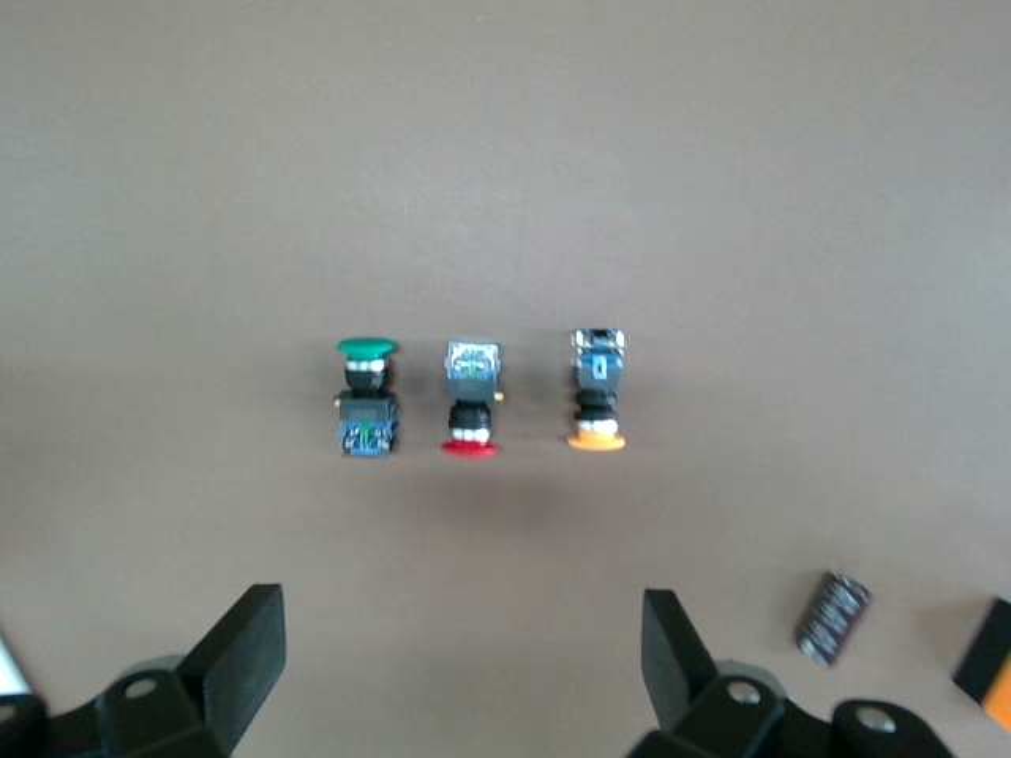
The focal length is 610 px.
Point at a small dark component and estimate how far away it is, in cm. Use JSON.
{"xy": [833, 618], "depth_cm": 43.8}
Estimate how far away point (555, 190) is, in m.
0.41
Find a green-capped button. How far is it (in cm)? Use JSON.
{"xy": [367, 400], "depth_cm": 40.7}
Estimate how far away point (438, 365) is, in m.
0.43
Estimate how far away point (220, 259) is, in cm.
42.1
